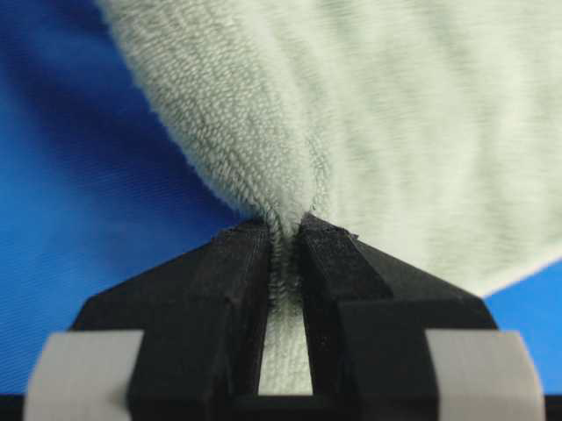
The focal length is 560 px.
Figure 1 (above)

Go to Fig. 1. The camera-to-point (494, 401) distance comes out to 0.08 metres.
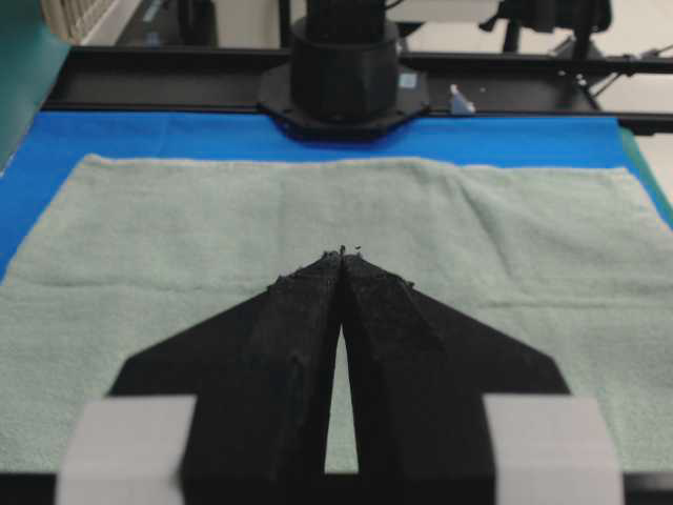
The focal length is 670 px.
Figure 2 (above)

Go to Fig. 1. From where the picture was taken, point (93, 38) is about 0.19 metres away.
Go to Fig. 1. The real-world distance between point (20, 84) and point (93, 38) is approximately 0.03 metres.
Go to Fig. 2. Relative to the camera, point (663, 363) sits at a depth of 0.09 metres.
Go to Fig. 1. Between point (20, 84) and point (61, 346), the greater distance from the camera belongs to point (20, 84).
